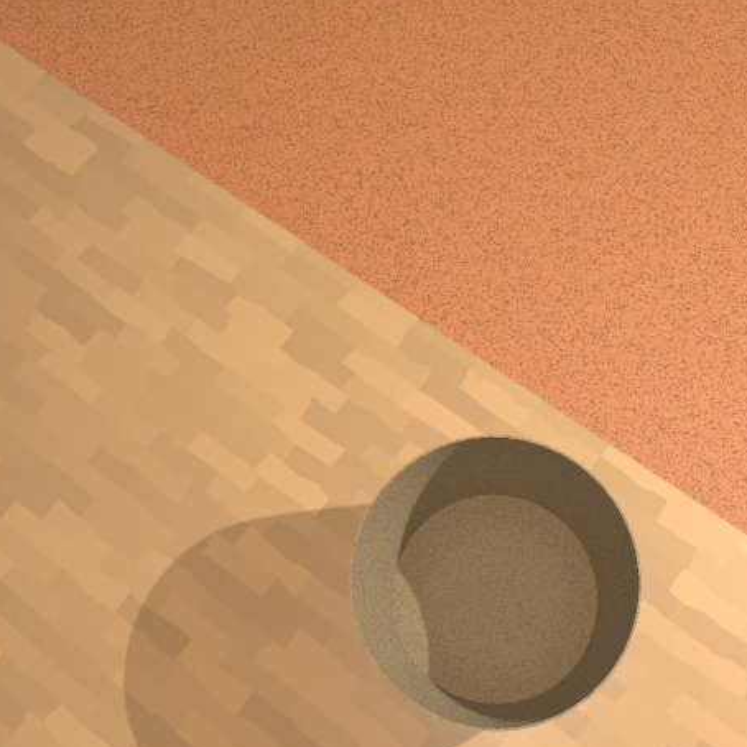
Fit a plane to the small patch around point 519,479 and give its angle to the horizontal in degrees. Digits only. 82
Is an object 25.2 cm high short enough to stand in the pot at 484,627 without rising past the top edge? Nope
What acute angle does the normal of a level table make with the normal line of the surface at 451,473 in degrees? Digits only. 83
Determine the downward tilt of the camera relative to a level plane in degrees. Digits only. 70
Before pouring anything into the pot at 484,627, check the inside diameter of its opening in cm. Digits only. 19.0
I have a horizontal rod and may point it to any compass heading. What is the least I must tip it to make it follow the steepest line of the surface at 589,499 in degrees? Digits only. 85
